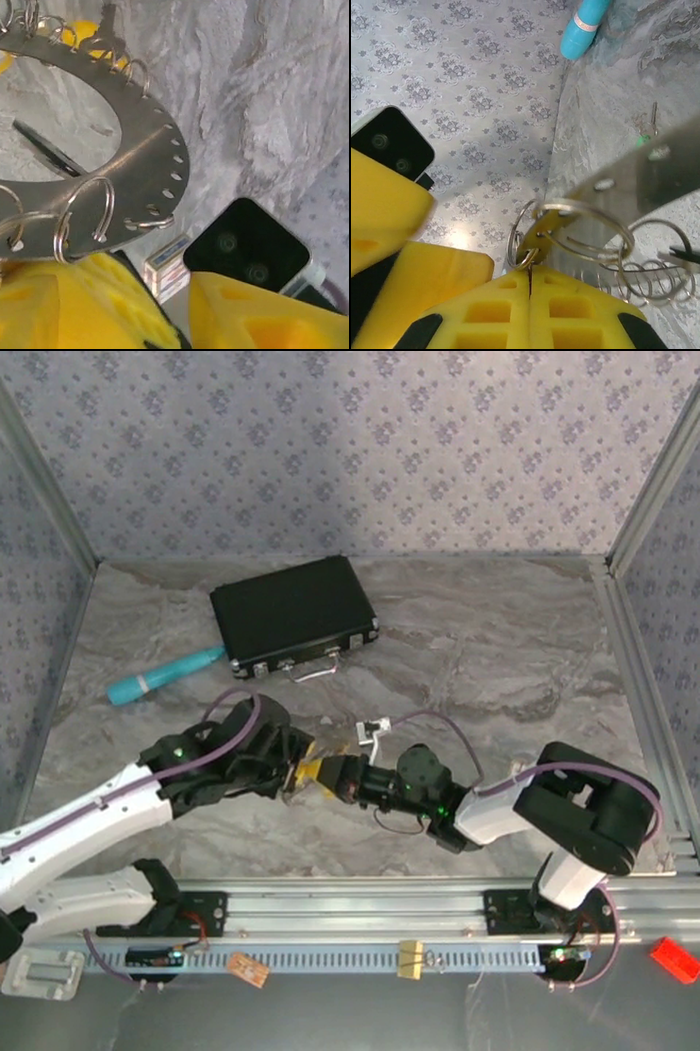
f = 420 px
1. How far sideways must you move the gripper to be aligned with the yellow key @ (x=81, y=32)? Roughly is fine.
2 cm left.
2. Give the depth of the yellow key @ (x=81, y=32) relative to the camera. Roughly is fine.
Around 24 cm.
